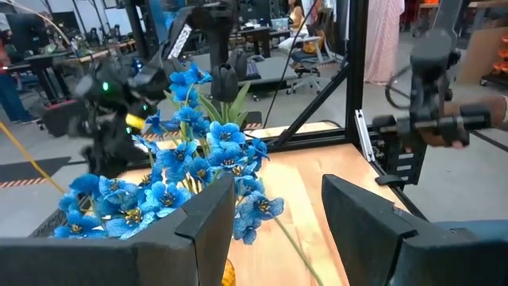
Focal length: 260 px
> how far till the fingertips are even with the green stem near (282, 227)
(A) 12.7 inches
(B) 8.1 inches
(A)
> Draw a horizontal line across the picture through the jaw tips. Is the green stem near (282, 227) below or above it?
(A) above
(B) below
(B)
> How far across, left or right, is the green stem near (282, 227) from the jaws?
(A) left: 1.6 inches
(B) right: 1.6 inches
(B)
